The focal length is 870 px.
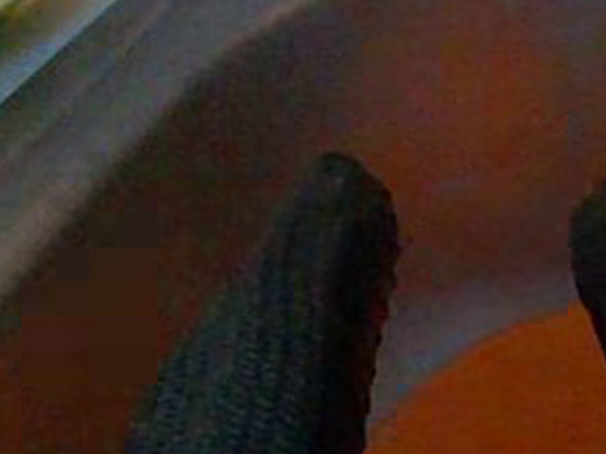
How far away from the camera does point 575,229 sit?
3.95 inches

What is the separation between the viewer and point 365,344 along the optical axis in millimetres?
78

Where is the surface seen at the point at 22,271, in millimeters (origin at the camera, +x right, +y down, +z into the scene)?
(-54, 8, 179)

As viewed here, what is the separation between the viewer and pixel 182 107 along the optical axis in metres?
0.224

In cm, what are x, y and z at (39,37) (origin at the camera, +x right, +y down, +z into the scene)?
(-7.3, -5.3, 24.8)

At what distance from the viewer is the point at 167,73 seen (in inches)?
8.92

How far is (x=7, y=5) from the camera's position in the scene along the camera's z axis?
23.4cm

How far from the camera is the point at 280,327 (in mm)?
71

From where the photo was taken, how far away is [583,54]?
0.285 meters

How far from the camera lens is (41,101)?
0.215 m

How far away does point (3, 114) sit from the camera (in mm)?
212

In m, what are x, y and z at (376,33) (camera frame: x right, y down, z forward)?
(0.023, -0.062, 0.271)
